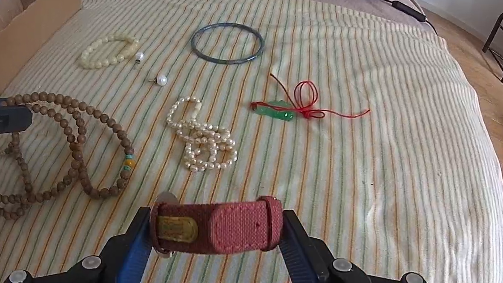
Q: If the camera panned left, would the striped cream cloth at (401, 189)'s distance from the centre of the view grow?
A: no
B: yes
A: B
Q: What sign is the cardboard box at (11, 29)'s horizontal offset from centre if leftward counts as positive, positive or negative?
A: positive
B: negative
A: A
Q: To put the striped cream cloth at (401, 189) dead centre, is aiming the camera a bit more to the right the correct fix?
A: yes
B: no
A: A
